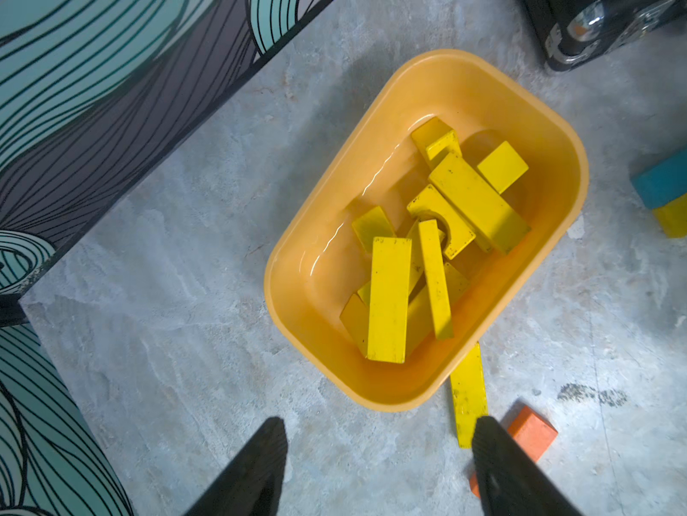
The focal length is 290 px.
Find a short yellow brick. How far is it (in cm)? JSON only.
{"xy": [502, 167], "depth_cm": 23.9}
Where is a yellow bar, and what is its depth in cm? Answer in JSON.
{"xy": [428, 228], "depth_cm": 23.2}
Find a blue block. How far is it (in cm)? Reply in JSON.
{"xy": [663, 183], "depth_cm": 23.7}
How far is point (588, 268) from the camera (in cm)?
25.9
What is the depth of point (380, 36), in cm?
28.4
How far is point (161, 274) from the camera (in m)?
0.32
